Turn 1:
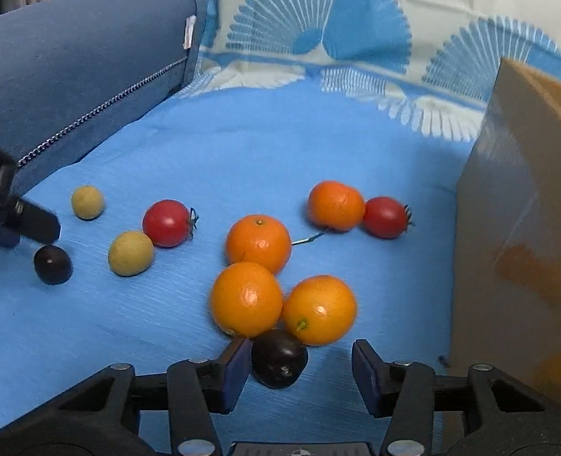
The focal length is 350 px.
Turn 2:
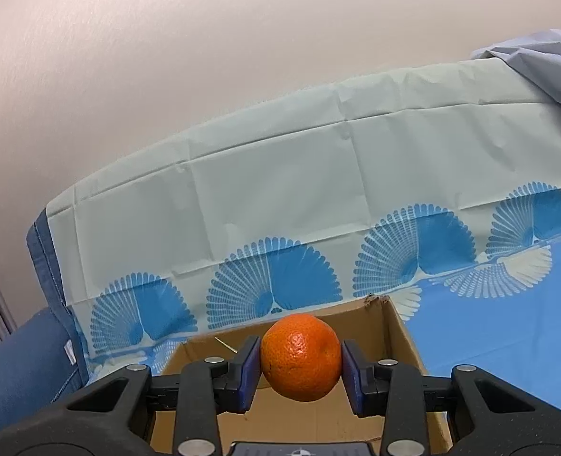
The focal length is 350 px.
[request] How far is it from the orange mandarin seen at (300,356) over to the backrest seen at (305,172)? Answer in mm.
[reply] Somewhere around 593 millimetres.
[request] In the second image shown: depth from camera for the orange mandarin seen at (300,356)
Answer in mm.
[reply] The depth is 112 millimetres.
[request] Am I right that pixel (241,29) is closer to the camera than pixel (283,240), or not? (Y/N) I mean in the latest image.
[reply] N
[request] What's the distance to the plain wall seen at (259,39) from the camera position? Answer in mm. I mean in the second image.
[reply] It's 793 millimetres away.
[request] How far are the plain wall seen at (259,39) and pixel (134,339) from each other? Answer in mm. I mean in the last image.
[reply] I'd say 764 millimetres.
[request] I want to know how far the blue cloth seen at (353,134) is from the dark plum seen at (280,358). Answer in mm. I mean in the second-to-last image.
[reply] Somewhere around 271 millimetres.
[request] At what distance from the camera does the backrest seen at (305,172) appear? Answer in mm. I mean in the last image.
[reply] 684 millimetres or so.
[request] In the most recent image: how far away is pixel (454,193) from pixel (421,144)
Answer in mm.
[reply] The distance is about 120 millimetres.
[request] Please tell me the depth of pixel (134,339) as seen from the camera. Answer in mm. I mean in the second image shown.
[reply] About 713 millimetres.
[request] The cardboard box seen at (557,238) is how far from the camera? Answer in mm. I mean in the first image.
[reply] Close to 101 millimetres.
